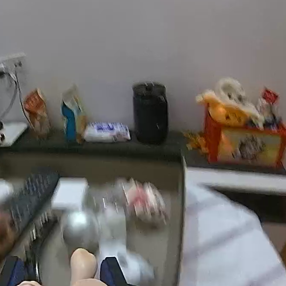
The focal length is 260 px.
From where the camera is, is the spot at pixel <113, 93> the more distant one compared to the spot at pixel <145, 18>? Answer: yes
Could you estimate how far the spot at pixel <135, 126> is from the camera? Reply in plain English. Answer: The distance between the lens and the spot at pixel <135, 126> is 109.8 centimetres.
The spot at pixel <265, 208> and the spot at pixel <123, 219>: which is further from the camera? Reply in plain English. Answer: For the spot at pixel <265, 208> versus the spot at pixel <123, 219>, the deeper object is the spot at pixel <265, 208>.
